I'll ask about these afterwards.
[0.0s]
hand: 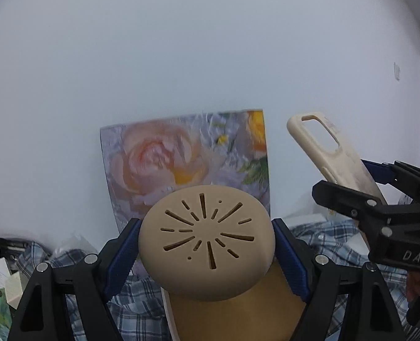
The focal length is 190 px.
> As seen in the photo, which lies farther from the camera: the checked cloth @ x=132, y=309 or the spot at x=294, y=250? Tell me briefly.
The checked cloth @ x=132, y=309.
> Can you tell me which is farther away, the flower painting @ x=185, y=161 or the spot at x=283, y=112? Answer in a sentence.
I'd go with the spot at x=283, y=112.
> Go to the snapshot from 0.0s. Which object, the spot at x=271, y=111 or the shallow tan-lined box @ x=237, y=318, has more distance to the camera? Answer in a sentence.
That's the spot at x=271, y=111.
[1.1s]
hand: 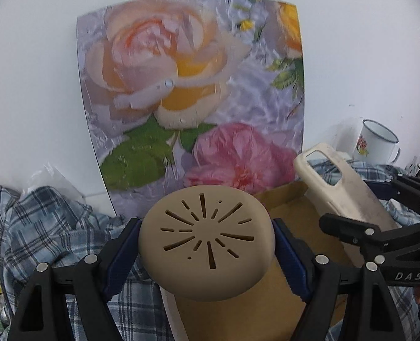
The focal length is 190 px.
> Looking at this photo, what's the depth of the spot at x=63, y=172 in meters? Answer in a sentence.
It's roughly 0.262 m from the lens.
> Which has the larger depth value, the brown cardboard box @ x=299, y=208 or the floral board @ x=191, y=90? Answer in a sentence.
The brown cardboard box is farther.
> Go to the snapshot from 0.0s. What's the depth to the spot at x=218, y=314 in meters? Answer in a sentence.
It's 0.250 m away.
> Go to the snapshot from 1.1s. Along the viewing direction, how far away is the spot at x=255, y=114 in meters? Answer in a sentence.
It's about 0.236 m away.
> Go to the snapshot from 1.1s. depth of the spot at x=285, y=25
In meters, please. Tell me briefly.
Depth: 0.189 m.
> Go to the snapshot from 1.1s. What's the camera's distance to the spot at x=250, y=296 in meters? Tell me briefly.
Estimated at 0.174 m.
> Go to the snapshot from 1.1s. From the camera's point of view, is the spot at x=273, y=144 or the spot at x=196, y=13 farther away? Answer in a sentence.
I think the spot at x=273, y=144.
